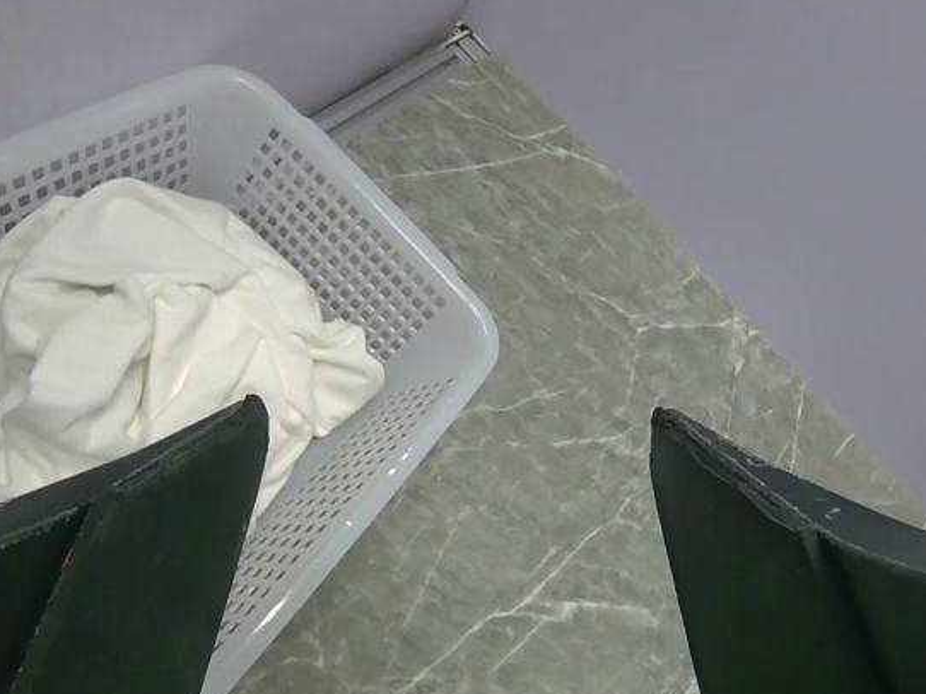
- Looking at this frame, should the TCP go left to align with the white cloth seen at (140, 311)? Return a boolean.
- true
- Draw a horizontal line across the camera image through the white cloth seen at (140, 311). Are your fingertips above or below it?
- In the camera image, the fingertips are below the white cloth seen at (140, 311).
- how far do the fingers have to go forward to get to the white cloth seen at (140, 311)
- Still 15.3 centimetres.
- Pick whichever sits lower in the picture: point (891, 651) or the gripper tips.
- Point (891, 651) is lower in the picture.
